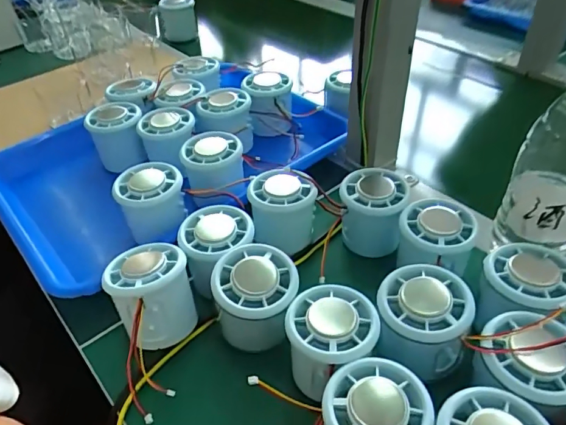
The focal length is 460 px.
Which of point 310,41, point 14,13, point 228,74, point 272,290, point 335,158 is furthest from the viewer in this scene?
point 310,41

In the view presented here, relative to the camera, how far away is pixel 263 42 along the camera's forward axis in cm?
103.1

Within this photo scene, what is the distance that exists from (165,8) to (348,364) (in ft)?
2.20

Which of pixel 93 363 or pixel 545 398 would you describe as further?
pixel 93 363

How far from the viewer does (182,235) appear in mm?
352

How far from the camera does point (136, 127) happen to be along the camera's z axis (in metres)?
0.45

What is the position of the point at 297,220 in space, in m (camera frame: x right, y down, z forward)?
(0.012, 0.006, 0.362)

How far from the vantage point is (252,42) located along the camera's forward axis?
1067 mm

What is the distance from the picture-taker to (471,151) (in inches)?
40.35

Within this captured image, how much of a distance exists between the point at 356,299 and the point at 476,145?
2.746ft

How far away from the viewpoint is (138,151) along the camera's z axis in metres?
0.46

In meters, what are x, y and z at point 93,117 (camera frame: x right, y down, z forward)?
(-0.189, -0.095, 0.463)

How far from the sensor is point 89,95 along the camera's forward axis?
0.57 meters

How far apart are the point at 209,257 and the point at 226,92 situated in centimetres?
22.1

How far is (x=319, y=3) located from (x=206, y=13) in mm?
364

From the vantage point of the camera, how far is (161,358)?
0.33 m

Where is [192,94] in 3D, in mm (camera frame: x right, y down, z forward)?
(-100, -129, 509)

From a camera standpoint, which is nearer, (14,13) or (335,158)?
(335,158)

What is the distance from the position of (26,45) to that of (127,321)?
25.41 inches

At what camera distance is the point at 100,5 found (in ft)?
2.71

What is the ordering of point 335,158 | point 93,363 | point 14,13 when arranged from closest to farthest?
1. point 93,363
2. point 335,158
3. point 14,13

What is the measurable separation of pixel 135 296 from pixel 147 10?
0.59 meters

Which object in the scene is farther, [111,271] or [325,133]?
[325,133]
